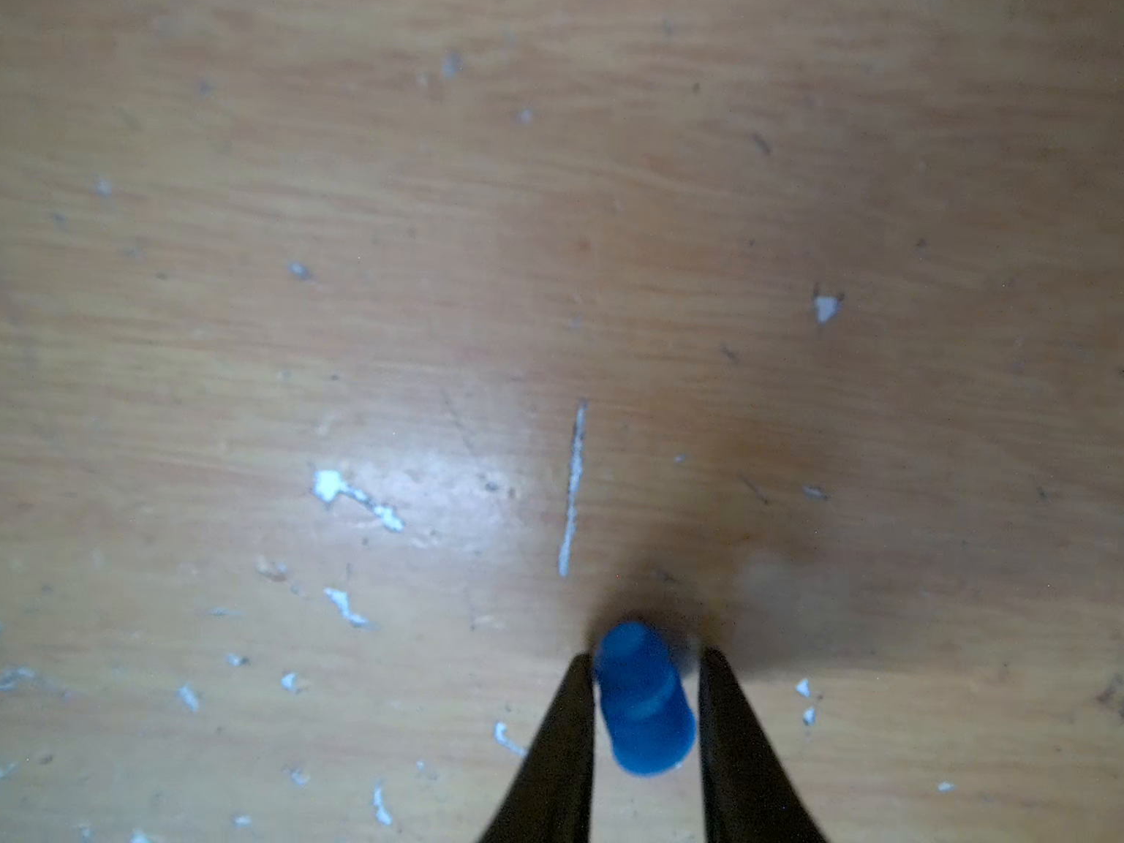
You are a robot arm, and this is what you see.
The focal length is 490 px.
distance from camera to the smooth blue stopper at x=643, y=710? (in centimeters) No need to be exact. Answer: I'd estimate 8 cm.
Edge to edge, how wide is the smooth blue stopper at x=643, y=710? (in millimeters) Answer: Something like 14 mm.
